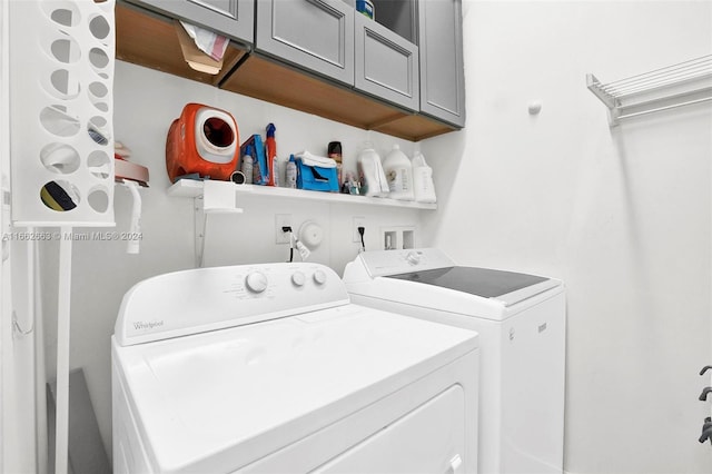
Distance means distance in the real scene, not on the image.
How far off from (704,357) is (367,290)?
4.61 ft

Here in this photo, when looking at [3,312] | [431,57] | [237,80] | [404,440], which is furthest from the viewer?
[431,57]

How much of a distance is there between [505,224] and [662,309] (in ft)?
2.55

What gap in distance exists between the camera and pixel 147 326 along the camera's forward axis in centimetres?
94

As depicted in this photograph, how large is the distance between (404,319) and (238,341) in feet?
1.86

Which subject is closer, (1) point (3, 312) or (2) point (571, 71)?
(1) point (3, 312)

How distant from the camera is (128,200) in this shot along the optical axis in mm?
1243

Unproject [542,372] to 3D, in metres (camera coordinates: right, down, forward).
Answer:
(0.79, 0.57, 1.37)

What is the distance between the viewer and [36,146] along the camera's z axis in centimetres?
60

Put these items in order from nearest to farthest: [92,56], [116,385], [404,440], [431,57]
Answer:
[404,440] → [116,385] → [92,56] → [431,57]

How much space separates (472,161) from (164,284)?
5.88ft

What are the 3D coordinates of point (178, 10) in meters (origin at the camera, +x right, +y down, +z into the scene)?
(-0.56, -0.71, 1.02)

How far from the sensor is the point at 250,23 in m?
1.16

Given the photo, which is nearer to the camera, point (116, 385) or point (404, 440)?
point (404, 440)

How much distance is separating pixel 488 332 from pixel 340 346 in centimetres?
51

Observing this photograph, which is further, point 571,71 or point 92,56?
point 571,71

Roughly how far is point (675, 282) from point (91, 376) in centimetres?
236

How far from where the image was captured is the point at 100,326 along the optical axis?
3.92ft

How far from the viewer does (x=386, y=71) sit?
162cm

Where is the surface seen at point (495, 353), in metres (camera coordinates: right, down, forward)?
(0.45, 0.38, 1.05)

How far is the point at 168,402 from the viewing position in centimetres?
59

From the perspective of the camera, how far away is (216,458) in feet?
1.53

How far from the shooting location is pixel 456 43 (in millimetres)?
2008
